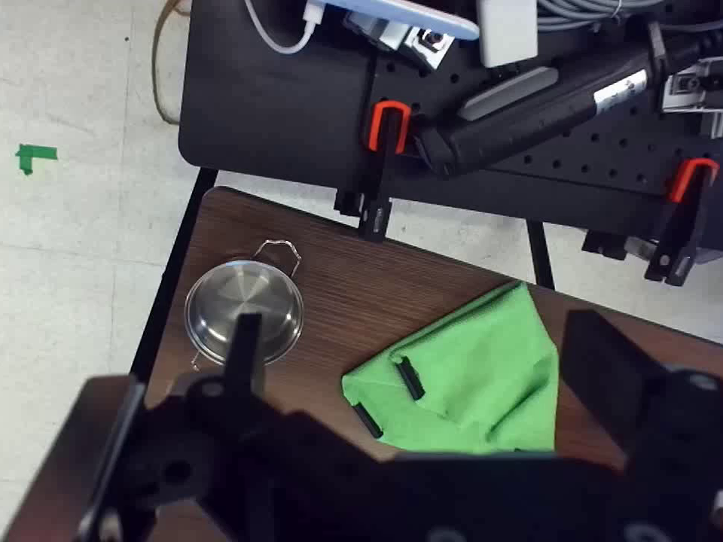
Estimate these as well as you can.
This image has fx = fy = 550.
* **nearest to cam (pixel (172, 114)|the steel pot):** The steel pot.
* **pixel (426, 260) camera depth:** 20 inches.
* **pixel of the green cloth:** (480, 368)
